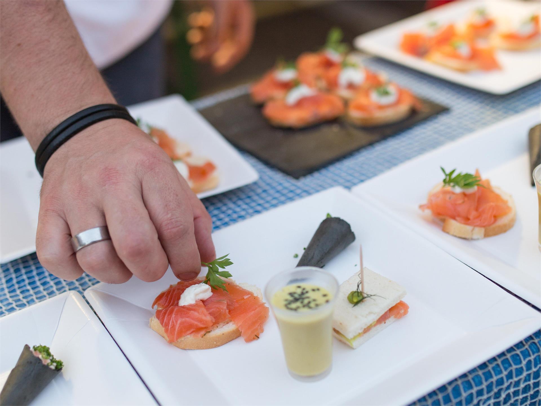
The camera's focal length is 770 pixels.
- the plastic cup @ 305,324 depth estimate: 39 cm
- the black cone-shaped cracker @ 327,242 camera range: 48 cm
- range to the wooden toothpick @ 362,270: 43 cm
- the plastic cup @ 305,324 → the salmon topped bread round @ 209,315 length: 7 cm
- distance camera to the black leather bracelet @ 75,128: 46 cm
